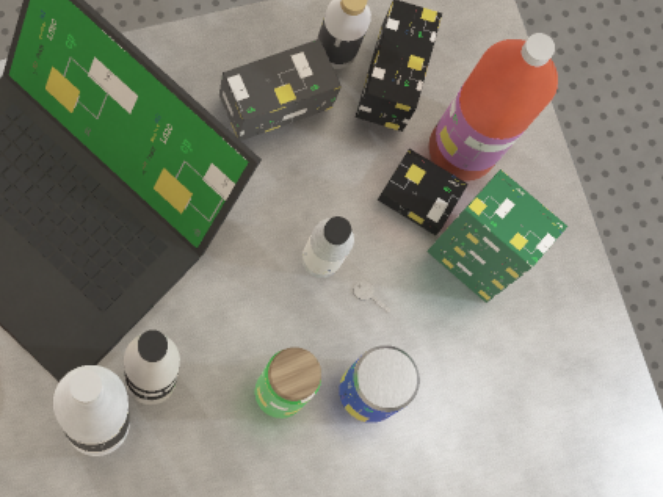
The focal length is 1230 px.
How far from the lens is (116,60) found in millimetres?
1347

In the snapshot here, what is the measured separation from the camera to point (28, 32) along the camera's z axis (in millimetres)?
1410

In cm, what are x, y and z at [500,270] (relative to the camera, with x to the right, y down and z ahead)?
(19.0, 2.5, 141.4)

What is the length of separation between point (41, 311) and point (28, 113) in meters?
0.249

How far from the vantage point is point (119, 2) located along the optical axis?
2.197 metres

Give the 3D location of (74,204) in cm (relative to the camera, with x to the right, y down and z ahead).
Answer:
(-30.9, -5.3, 146.4)

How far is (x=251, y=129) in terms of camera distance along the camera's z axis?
4.927 ft

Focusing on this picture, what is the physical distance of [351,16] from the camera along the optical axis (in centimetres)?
145.6

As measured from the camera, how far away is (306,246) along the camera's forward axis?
146.0 centimetres

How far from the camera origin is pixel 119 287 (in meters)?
1.447

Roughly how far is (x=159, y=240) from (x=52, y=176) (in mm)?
152

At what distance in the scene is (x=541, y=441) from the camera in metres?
1.490

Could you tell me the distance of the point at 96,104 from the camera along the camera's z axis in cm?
141.5

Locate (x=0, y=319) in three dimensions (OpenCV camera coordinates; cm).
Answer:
(-38.7, 8.3, 141.7)
